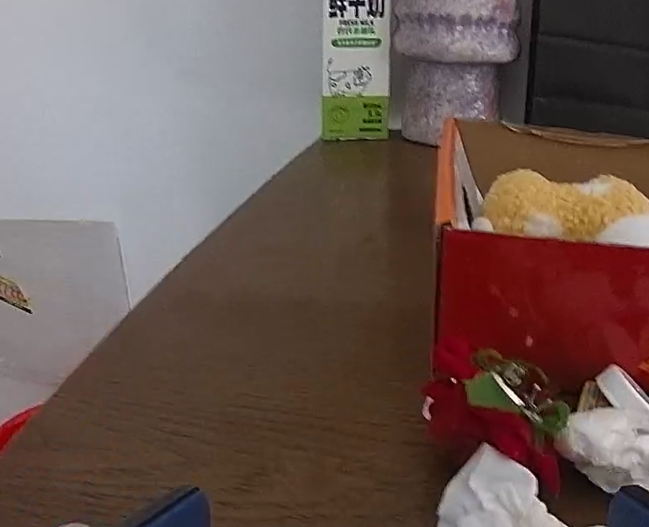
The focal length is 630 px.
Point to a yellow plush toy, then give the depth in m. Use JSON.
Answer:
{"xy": [564, 204], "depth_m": 0.318}

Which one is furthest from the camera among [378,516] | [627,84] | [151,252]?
[151,252]

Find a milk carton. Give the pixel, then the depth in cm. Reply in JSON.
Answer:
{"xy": [358, 39], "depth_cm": 63.6}

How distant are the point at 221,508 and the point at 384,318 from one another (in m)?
0.145

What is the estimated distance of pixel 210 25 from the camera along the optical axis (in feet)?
2.526

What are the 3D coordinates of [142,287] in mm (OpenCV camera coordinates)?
(-286, 33, 961)

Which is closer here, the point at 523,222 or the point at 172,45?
the point at 523,222

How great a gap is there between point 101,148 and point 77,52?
5.85 inches

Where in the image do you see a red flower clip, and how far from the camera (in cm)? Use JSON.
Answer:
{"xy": [488, 413], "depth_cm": 18.0}

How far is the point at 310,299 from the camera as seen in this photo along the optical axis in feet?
1.109

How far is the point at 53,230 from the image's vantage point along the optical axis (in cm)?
95.8

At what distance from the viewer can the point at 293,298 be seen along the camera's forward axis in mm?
341

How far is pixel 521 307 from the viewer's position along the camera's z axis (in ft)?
0.757

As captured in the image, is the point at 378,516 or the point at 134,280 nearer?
the point at 378,516

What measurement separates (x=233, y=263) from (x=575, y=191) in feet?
0.674

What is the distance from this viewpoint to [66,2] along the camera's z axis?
2.631ft

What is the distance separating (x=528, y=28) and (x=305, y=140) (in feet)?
1.020

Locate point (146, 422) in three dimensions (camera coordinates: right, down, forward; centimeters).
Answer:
(-7.4, 6.3, 24.5)

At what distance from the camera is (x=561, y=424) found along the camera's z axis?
0.193 m

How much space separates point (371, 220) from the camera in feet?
1.474
